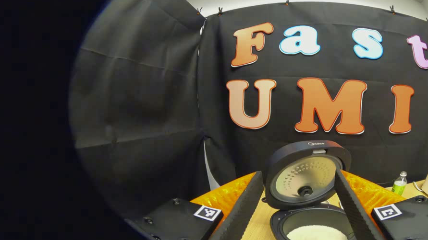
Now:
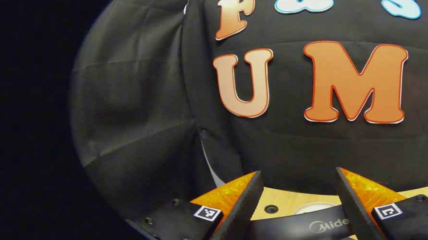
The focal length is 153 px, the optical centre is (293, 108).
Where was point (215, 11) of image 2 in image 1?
[231, 39]
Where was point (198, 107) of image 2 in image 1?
[206, 118]
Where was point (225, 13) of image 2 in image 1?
[240, 45]
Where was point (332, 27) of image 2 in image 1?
[317, 67]
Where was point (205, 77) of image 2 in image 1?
[216, 95]
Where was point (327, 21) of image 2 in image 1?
[314, 63]
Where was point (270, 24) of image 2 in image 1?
[275, 60]
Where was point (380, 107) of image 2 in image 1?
[346, 123]
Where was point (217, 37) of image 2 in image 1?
[232, 64]
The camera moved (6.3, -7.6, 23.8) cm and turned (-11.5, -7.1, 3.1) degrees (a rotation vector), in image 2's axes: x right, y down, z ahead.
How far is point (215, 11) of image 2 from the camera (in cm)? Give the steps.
Match in image 1: (231, 39)
Lens distortion: too large to triangulate
Depth by eye ≈ 56.0 cm
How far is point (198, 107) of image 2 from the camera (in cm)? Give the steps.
Match in image 1: (206, 118)
Lens distortion: too large to triangulate
Depth by eye ≈ 72.3 cm
